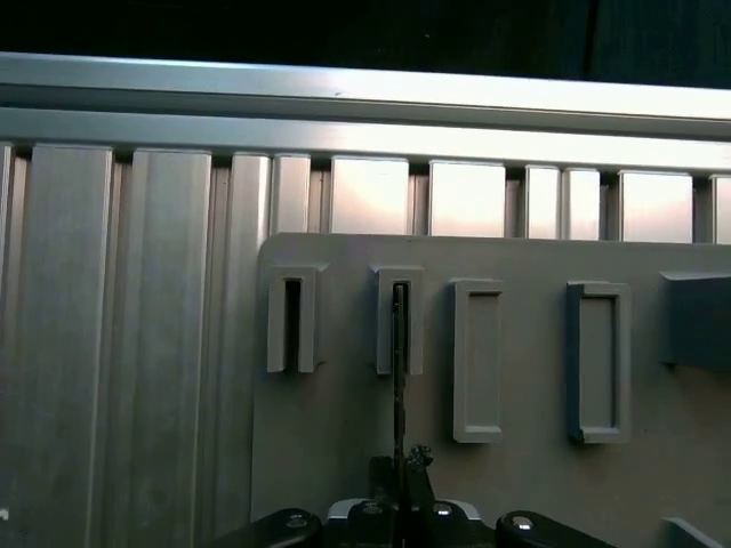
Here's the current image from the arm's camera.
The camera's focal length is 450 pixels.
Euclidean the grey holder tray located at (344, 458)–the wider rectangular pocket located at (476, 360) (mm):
62
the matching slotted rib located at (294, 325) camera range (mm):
160
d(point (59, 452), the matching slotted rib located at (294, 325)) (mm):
105
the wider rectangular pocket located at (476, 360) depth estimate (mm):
165
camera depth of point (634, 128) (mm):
185
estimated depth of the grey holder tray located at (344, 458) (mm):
170
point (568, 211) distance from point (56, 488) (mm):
228
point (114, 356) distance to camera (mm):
173
